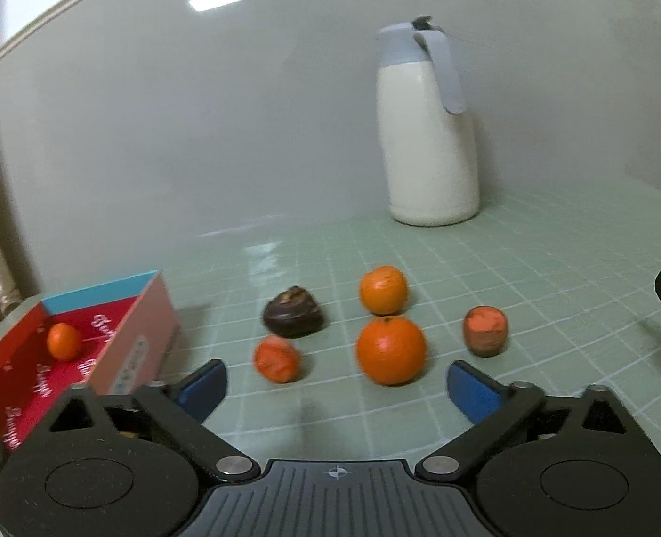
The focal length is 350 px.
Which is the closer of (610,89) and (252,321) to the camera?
(252,321)

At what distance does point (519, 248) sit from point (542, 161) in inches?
12.17

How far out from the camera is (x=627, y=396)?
0.441 ft

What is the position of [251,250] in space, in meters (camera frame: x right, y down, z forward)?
(-0.107, -0.025, 0.471)

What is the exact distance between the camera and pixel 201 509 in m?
0.05

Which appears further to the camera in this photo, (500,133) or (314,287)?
(500,133)

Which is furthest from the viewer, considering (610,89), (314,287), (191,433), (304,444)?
(610,89)

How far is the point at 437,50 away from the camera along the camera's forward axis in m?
0.31

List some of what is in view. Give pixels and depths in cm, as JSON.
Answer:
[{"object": "white thermos jug", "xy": [428, 142], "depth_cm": 38.2}, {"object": "dark brown fruit", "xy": [294, 312], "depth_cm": 25.9}, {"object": "red box", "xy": [136, 330], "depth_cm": 22.4}]

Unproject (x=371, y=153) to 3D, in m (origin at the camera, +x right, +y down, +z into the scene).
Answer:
(0.061, -0.175, 0.514)

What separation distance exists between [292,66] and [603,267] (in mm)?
477

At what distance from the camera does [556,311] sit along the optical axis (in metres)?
0.23

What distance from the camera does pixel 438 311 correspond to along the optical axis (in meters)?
0.26

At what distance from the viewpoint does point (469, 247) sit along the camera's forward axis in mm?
355

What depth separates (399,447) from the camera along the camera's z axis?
156 mm

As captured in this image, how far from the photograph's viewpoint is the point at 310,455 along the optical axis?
0.16m

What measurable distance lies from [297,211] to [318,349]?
33.2cm

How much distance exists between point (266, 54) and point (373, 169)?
0.24 meters
